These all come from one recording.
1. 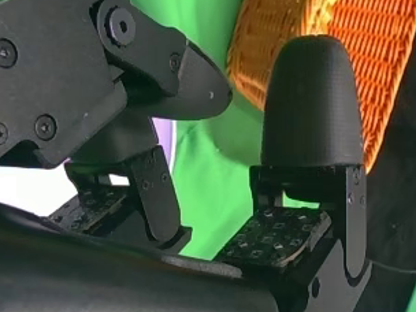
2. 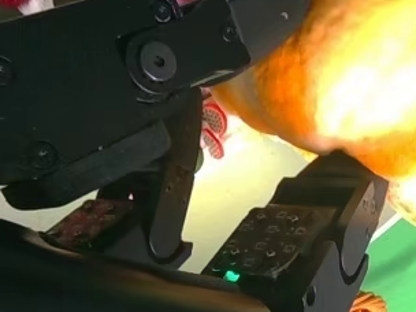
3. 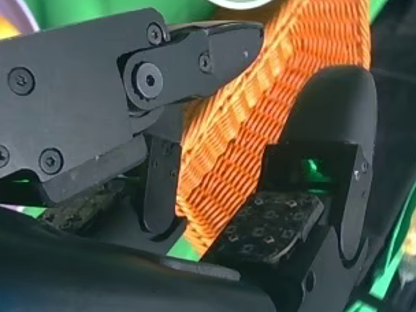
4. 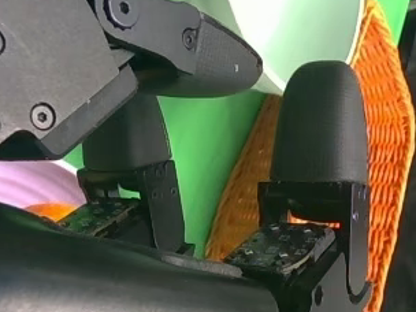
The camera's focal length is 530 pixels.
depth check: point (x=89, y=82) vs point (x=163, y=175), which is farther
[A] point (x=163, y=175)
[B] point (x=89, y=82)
A
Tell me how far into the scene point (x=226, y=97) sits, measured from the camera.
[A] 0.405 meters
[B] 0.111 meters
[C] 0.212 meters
A
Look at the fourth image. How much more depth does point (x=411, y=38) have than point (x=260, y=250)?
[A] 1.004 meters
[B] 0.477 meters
A
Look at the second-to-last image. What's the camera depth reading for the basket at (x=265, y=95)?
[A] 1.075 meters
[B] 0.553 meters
B
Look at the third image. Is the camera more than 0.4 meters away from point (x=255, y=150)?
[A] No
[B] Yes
B
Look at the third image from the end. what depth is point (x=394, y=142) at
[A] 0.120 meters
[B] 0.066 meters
A
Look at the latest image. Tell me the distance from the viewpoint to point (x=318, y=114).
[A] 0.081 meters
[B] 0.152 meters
B
